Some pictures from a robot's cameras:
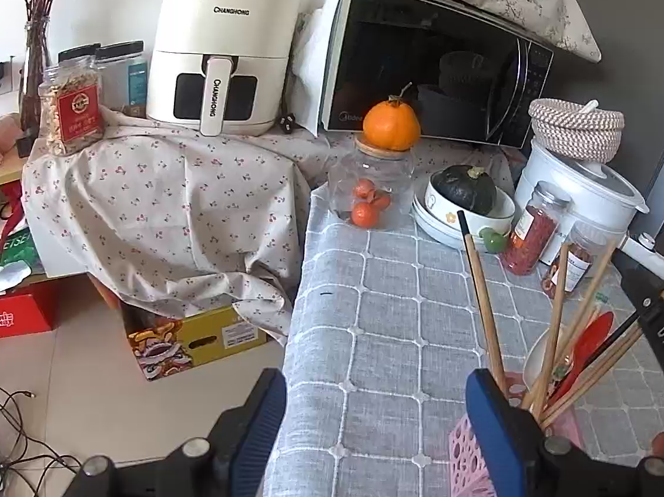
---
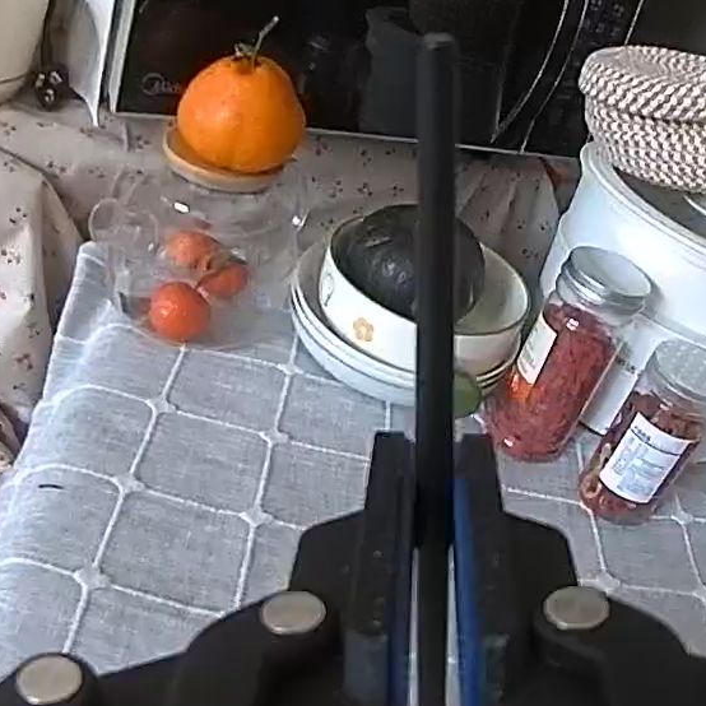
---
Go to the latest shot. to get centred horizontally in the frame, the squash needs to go right.
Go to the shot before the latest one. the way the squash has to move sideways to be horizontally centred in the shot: left.
